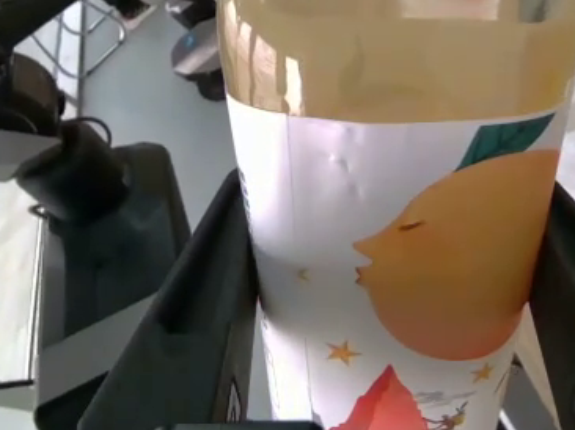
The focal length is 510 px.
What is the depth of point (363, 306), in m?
0.09
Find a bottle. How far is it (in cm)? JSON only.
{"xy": [406, 190], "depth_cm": 7.6}
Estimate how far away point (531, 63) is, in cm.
7.1
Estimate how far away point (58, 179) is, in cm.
45.9
